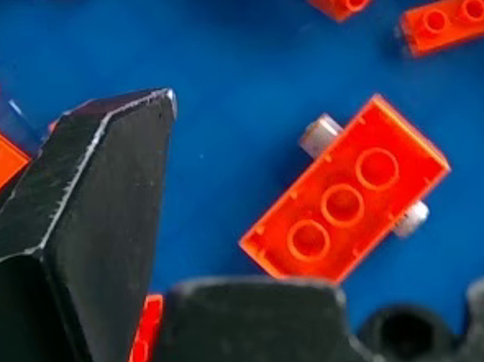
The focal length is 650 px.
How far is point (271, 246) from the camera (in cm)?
18.2
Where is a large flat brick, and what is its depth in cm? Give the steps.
Position in the image: (345, 208)
Edge pixels: (307, 169), (382, 238)
Apparent span = √((382 - 307)² + (238 - 169)²) = 102 px
Actual span ≈ 2.9 cm
Distance from the camera = focal length · actual span / apparent span = 650 · 2.9 / 102 = 18.5 cm
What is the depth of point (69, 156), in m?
0.07
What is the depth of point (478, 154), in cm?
20.8
